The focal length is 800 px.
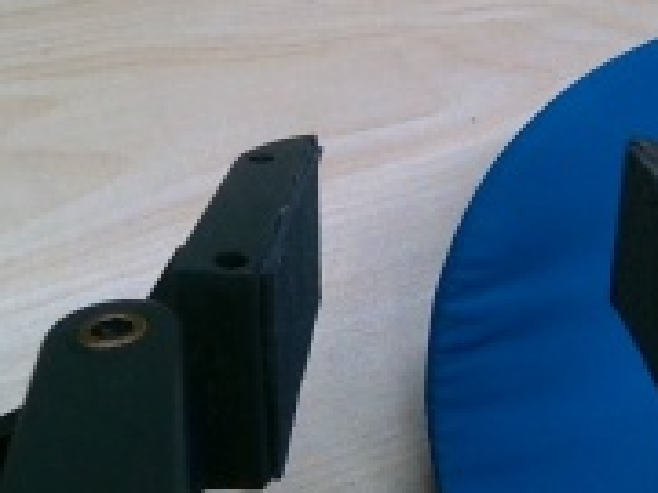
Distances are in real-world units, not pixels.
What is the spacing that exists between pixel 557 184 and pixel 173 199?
0.081m

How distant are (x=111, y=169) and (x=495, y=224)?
8.6 cm

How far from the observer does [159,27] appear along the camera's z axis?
0.197 m

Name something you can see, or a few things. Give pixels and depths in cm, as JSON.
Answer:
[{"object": "blue brim", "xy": [561, 407], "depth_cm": 13.7}]

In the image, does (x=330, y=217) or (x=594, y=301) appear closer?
(x=594, y=301)

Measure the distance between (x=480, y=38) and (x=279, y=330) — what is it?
139 millimetres

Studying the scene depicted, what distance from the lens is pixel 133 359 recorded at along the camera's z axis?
7.2 centimetres

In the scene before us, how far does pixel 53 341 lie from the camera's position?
74mm

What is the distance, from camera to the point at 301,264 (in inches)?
3.89

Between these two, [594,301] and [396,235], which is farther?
[396,235]

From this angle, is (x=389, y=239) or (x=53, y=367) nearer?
(x=53, y=367)

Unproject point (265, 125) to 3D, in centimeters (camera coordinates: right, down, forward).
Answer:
(-1.4, -2.8, 18.2)

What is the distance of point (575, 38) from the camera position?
202 mm

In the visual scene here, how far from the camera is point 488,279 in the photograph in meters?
0.133

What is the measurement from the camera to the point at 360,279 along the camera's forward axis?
163 millimetres

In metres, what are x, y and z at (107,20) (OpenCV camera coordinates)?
(-0.053, -0.055, 0.197)

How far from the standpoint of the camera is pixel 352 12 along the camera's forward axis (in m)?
0.203

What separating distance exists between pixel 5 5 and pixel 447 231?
121mm
